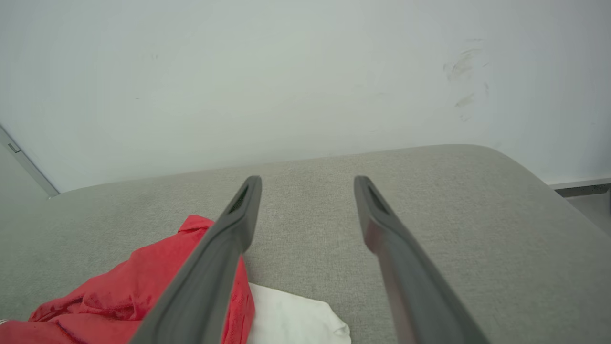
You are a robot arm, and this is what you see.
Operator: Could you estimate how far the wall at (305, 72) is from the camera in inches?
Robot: roughly 22.6 inches
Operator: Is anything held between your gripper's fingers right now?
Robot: No, the fingers are open and empty.
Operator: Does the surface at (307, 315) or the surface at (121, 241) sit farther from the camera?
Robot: the surface at (121, 241)
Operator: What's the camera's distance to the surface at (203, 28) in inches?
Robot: roughly 21.1 inches
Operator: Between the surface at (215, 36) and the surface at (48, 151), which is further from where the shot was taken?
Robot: the surface at (48, 151)
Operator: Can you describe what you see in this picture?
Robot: Two open gripper fingers point toward a grey surface with crumpled red and white fabric on it, in front of a pale wall with a few scuff marks.
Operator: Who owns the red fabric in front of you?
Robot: I can't tell from the photo.
